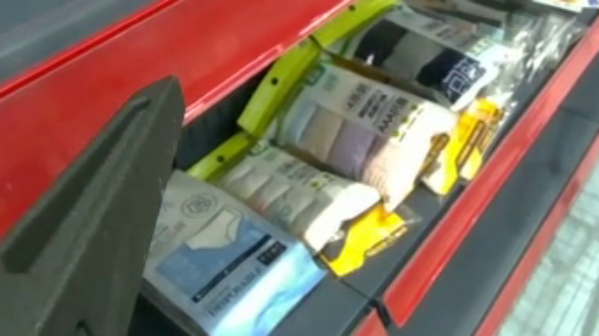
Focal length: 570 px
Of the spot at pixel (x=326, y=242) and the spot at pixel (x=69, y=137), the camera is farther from the spot at pixel (x=326, y=242).
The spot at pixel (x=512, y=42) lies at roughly 77 cm from the camera.
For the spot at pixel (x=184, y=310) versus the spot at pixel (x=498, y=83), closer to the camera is the spot at pixel (x=184, y=310).
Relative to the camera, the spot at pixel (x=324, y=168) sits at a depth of 70 cm.
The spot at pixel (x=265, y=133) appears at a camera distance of 76 cm.
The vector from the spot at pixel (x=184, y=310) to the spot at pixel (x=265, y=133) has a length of 27 cm.
